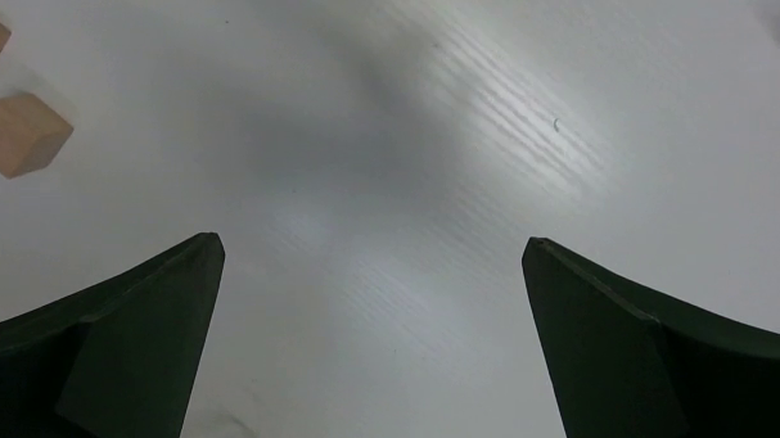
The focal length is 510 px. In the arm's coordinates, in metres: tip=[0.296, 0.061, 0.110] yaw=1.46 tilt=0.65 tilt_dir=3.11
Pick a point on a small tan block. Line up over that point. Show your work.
Small tan block: at (16, 134)
Spot straight below the gripper: (384, 170)
Gap right in the image ≈ -0.184 m
Gap up in the image ≈ 0.023 m
Image right, in the arm's axes = (cos(yaw), sin(yaw)) = (cos(1.46), sin(1.46)) = (0.111, 0.994)
Image up, in the arm's axes = (-sin(yaw), cos(yaw)) = (-0.994, 0.111)
Move = gap right × image right + gap up × image up = -0.184 × (0.111, 0.994) + 0.023 × (-0.994, 0.111) = (-0.043, -0.180) m
Goal = tip + move = (0.296, 0.061) + (-0.043, -0.180) = (0.253, -0.119) m
Distance to move = √((-0.043)² + (-0.180)²) = 0.185 m
Lined up before moving (within 0.02 m)? 0.185 ≥ 0.02, so no
